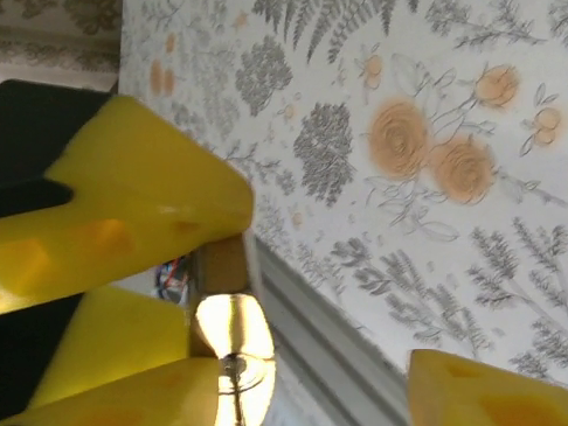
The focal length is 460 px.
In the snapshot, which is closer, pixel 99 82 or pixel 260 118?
pixel 260 118

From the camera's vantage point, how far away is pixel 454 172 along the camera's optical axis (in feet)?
0.668

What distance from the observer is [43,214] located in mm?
77

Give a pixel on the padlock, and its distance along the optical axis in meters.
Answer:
(236,327), 0.088 meters

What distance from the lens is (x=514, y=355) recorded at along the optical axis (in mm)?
187

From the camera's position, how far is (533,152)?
0.173 m

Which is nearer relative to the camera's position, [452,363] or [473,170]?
[452,363]

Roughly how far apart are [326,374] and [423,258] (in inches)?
4.65

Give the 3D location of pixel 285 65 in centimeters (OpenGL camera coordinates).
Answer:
(0.1, 9.9, -30.3)

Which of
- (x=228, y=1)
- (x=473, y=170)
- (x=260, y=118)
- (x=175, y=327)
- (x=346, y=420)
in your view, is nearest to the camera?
(x=175, y=327)

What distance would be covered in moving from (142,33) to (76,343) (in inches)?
19.52

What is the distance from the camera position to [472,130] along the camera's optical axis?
0.194 meters

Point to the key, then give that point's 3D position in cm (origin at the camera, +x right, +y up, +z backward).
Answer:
(236, 374), at (-1.0, -3.3, -9.6)

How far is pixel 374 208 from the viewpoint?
0.811 feet

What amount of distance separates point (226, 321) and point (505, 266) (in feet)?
0.475

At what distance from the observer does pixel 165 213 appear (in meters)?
0.084

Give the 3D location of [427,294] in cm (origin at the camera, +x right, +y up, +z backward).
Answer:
(7.1, -4.0, -22.3)

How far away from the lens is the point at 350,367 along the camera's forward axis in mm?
277

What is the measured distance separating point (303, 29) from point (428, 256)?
0.534 feet
